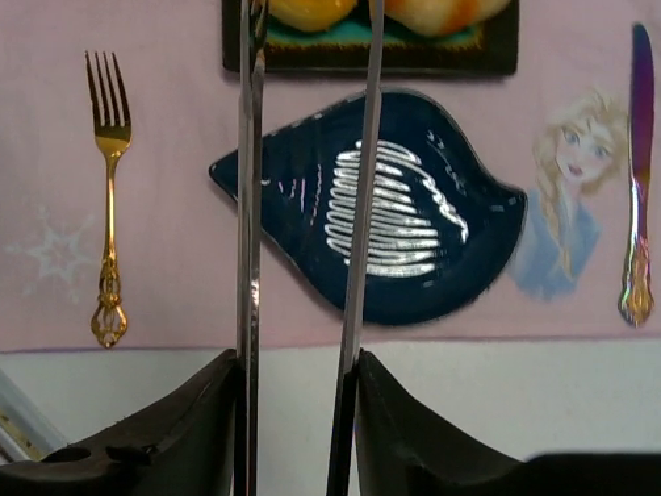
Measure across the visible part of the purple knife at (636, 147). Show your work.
Real size ≈ 22.7 cm
Endpoints: (636, 24), (636, 325)
Size in pixels = 325 - 24 = 301 px
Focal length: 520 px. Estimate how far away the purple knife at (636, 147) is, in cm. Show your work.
Distance = focal length · real size / size in pixels = 520 · 22.7 / 301 = 39.2 cm
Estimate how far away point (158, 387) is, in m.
0.38
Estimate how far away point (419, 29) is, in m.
0.34
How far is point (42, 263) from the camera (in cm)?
36.9
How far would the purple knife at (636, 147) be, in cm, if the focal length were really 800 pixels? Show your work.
Distance = focal length · real size / size in pixels = 800 · 22.7 / 301 = 60.3 cm
